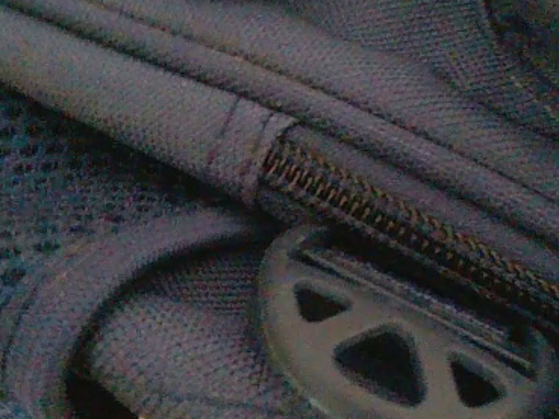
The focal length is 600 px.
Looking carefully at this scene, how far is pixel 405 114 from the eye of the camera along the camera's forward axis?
80 mm

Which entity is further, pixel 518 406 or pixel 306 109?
pixel 306 109

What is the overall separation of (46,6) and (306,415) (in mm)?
74

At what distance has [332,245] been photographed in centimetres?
8.0

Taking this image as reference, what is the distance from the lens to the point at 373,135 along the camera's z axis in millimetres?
79

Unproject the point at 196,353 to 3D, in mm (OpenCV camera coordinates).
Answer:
(-9, 16, 68)

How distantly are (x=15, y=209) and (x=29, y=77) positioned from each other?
0.022 meters

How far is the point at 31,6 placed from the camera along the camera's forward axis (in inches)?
3.78

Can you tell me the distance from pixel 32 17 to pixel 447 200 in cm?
7.0

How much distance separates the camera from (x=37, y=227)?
81 millimetres

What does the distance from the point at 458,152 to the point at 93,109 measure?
53mm

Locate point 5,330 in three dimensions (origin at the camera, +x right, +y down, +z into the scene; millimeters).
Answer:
(-32, 14, 72)

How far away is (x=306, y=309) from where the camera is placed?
6.9 centimetres

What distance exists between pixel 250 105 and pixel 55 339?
0.130 feet

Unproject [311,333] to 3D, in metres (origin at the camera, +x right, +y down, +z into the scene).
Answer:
(0.003, 0.013, 0.064)

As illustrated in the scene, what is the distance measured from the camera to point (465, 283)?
3.00 inches

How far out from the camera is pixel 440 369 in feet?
0.206

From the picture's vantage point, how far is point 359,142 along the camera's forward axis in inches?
3.15

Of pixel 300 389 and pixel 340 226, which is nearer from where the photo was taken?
pixel 300 389

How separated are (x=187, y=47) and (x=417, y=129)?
1.41 inches
